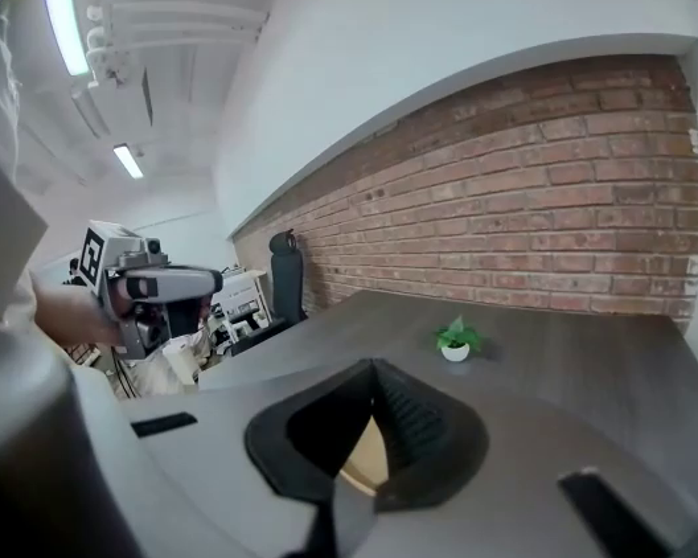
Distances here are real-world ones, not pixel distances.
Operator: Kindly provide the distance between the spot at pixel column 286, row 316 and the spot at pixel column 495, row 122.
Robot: 152.9cm.
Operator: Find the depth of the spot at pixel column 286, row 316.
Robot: 142.2cm.
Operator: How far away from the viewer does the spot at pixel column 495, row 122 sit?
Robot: 36.3cm.
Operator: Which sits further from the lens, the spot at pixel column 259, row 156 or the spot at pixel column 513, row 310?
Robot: The spot at pixel column 259, row 156.
